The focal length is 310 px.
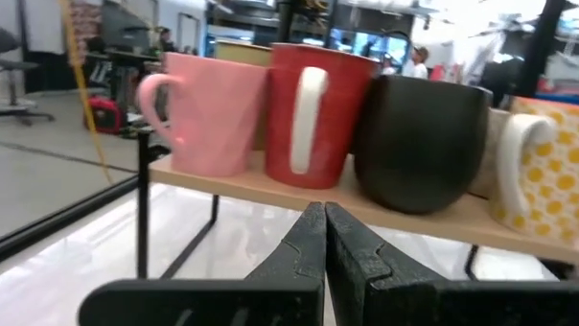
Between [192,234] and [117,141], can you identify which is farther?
[117,141]

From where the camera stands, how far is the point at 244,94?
267 mm

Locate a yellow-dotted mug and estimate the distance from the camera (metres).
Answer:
[550, 163], 0.235 metres

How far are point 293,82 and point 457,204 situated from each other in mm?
203

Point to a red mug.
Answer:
(315, 120)

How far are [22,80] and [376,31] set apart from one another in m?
5.40

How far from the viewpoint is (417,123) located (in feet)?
0.76

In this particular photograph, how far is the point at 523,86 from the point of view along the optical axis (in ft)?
2.15

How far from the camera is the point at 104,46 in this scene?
12.909ft

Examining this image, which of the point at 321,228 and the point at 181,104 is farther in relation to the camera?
the point at 181,104

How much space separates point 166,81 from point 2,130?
4.47 meters

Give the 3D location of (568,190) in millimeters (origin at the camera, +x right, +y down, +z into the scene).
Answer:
(216, 21, 233)

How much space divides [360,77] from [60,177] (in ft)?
10.17

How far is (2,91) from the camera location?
425.8 cm

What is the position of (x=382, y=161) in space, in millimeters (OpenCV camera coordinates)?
(75, -1, 249)

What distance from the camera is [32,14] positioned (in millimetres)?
4604

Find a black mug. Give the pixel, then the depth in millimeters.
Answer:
(421, 145), 234 millimeters

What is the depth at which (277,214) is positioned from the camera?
0.56 meters

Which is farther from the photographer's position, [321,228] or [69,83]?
[69,83]

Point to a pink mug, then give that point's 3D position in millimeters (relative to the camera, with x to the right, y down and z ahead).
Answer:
(210, 109), at (-66, -45, 262)

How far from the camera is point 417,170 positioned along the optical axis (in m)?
0.24
